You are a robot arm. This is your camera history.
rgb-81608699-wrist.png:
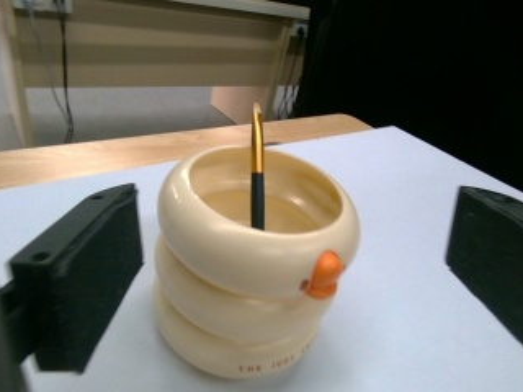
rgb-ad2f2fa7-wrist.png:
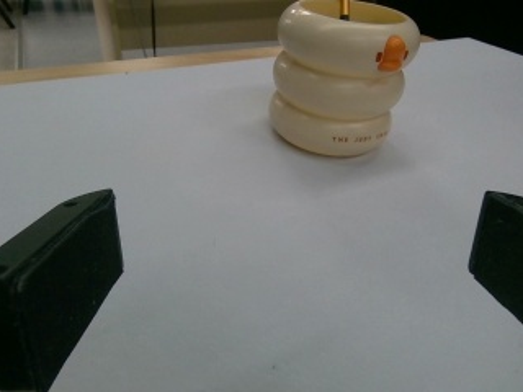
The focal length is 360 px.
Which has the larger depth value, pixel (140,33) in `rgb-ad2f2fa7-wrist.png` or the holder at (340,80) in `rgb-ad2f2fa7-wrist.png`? Pixel (140,33) in `rgb-ad2f2fa7-wrist.png`.
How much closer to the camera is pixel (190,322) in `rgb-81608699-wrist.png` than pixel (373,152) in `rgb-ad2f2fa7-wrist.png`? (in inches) 4.6 inches.
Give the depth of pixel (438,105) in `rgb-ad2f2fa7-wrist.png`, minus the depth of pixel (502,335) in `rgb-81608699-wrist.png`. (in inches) 4.9 inches.
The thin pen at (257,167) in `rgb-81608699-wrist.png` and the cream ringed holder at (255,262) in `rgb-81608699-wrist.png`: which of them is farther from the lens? The thin pen.
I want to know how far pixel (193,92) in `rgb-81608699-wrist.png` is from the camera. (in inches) 95.5 inches.
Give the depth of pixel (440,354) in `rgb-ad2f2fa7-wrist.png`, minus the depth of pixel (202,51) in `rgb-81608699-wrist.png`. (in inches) -55.3 inches.
